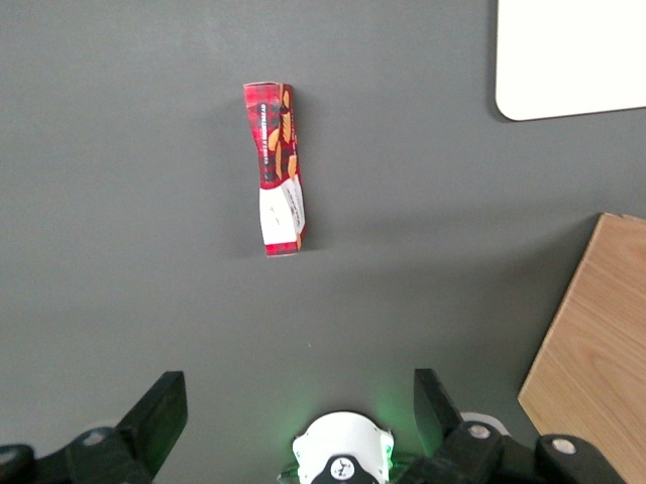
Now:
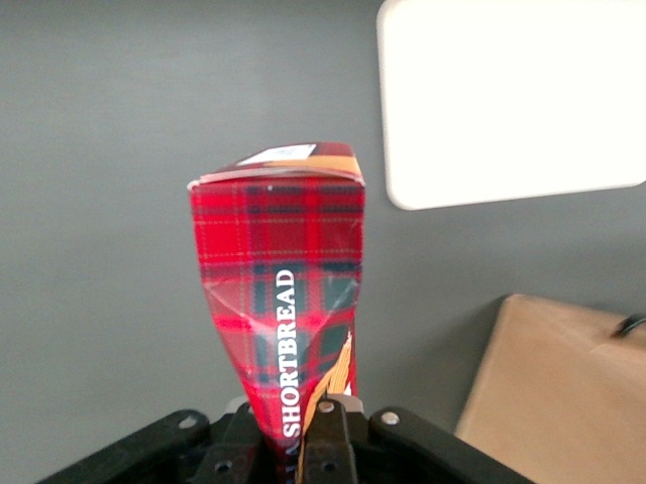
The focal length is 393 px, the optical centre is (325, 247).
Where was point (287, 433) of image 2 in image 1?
moved
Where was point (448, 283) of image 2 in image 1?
[543, 196]
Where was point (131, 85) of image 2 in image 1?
out of view
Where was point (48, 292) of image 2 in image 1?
[168, 199]
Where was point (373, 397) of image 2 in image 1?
[461, 309]
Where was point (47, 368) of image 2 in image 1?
[164, 271]
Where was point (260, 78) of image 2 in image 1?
out of view
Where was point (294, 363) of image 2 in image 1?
moved
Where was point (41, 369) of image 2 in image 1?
[159, 272]
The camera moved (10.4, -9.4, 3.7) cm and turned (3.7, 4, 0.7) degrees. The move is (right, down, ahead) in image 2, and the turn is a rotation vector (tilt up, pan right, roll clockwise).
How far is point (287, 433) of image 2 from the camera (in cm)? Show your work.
Same point in image 1: it moved, so can't triangulate
Depth by eye ≈ 9.8 cm
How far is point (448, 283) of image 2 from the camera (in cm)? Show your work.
Same point in image 1: (543, 196)
Lens distortion: small
Corrected for the turn = (543, 196) rotated by (-3.7, -4, -0.7) degrees = (507, 221)
Shift in y = 221 - 283 = -62 px
Pixels from centre = 221 - 247 = -26 px
Depth = (focal length * move down - pixels from centre * move ahead) / shift = (393 * (-9.4) - (-26) * 3.7) / (-62) = (-3694.2 - (-96.2)) / (-62) = -3598 / (-62) = 58.0 cm
